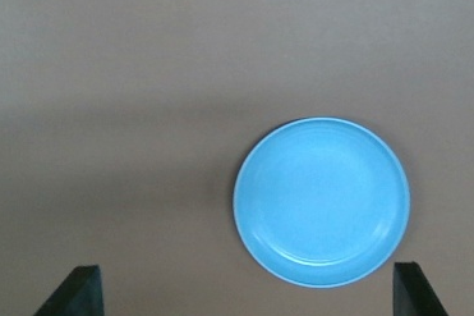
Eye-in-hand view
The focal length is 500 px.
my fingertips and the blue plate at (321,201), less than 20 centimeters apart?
nope
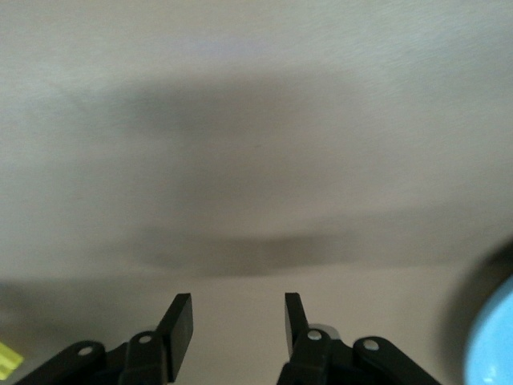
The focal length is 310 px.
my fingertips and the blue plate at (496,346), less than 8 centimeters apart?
nope
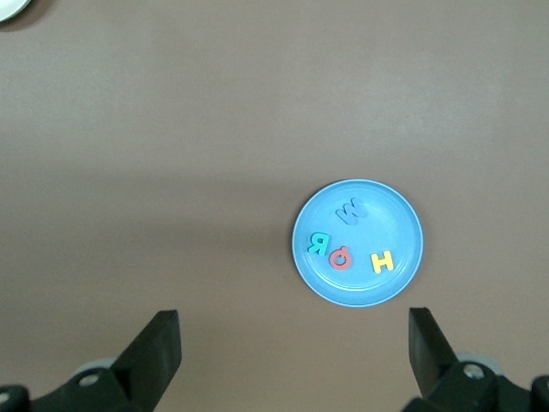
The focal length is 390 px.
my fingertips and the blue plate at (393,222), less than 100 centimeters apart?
yep
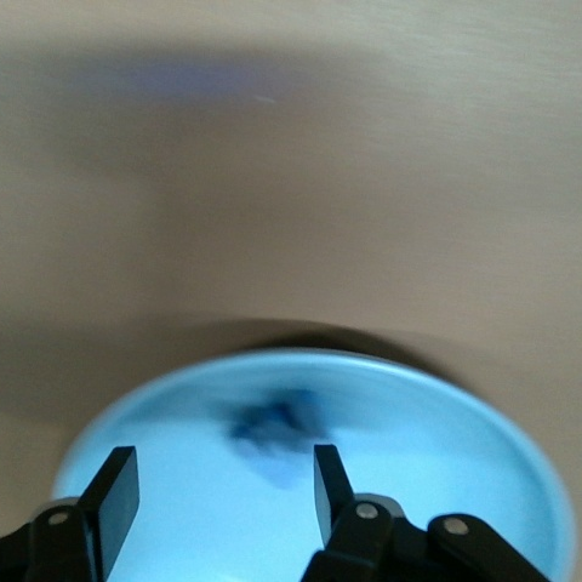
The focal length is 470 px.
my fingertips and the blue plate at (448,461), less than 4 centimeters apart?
nope
